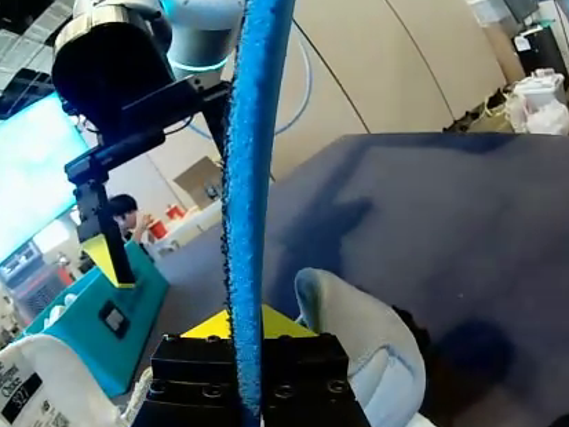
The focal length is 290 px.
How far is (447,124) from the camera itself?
2.181m

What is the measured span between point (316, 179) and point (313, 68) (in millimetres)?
1603

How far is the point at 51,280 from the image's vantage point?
224.6cm

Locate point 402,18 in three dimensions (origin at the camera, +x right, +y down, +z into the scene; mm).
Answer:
(1012, -1532, 1825)

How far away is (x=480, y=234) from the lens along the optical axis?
0.227 metres

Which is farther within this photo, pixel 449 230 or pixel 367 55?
pixel 367 55

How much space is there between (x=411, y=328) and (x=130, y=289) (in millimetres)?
483

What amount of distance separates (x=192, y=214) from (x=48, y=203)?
0.937 m

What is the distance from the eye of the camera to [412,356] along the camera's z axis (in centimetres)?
10.9

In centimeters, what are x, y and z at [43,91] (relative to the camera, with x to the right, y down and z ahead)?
(-587.8, -296.5, 486.8)

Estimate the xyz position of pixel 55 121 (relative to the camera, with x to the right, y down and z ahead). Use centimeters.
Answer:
(-122.2, -48.4, 115.6)

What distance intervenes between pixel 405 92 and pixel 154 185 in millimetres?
2152

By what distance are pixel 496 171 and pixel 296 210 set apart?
0.396 metres

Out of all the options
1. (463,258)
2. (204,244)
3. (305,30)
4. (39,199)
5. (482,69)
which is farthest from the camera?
(482,69)

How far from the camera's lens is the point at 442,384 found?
0.141 m

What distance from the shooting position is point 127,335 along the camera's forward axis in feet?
1.285

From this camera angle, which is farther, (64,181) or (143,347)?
(64,181)

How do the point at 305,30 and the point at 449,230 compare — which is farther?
the point at 305,30

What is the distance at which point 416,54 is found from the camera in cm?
194.4

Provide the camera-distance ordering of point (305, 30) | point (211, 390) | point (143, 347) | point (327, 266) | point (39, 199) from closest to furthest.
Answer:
point (211, 390) < point (327, 266) < point (143, 347) < point (39, 199) < point (305, 30)

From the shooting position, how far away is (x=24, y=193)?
101.3 cm

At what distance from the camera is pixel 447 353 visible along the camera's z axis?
0.522ft

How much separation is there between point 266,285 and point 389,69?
217.7 cm
